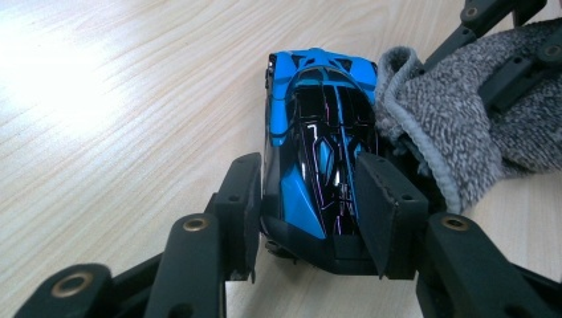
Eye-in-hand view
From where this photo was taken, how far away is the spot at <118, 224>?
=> Depth: 12.7 cm.
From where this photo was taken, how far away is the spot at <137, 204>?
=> Depth: 13.3 cm.
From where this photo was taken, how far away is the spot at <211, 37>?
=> Depth: 22.4 cm.
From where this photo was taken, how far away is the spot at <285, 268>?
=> Depth: 12.1 cm.
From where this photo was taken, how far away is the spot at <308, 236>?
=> Depth: 8.2 cm.
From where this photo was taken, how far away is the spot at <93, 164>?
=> Depth: 14.4 cm.
